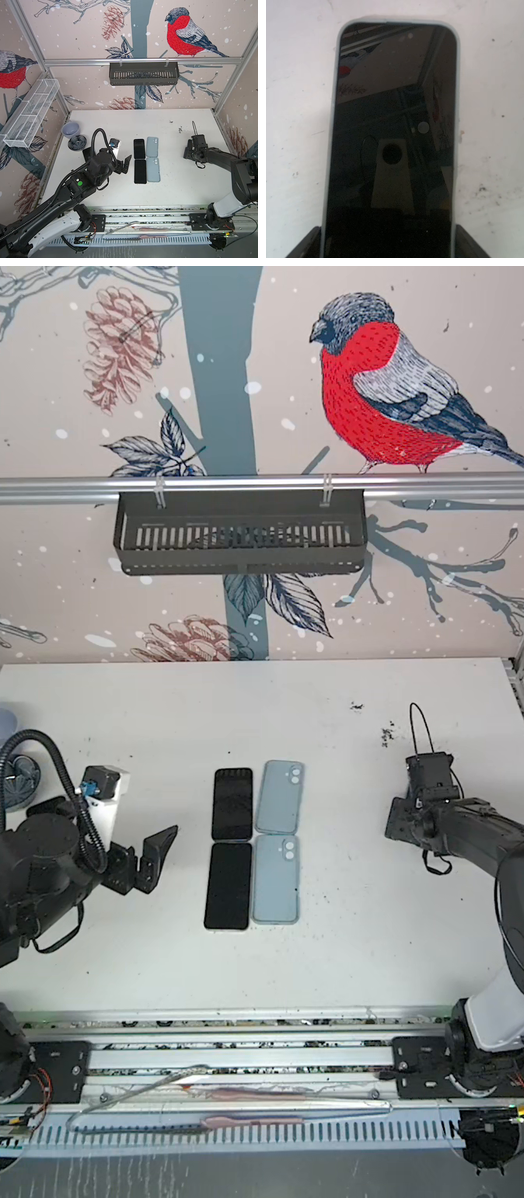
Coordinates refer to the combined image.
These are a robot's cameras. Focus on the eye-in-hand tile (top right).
Say whether the arm needs to shift left or right to align with the light blue phone case seen at (333, 100). left
For alignment with the black-screened phone seen at (394, 124), what lateral step should the arm take? Measure in metres. 0.006 right
Ignoring left-right and up-down, how far ahead of the fingers along the gripper's axis is the light blue phone case seen at (333, 100)? Measure in metres. Digits only. 0.041
Quick one: depth of the black-screened phone seen at (394, 124)? Measure in metres. Digits only. 0.099
